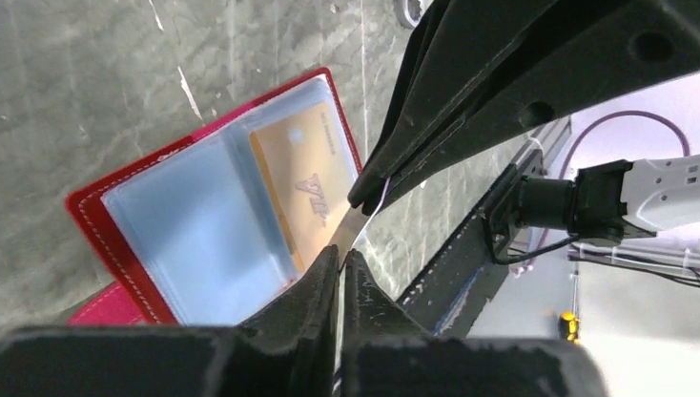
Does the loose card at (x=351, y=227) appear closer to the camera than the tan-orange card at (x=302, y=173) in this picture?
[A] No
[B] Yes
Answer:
B
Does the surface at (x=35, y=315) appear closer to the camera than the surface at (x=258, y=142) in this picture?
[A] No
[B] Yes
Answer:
B
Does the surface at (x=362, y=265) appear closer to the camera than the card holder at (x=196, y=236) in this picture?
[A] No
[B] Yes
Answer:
B
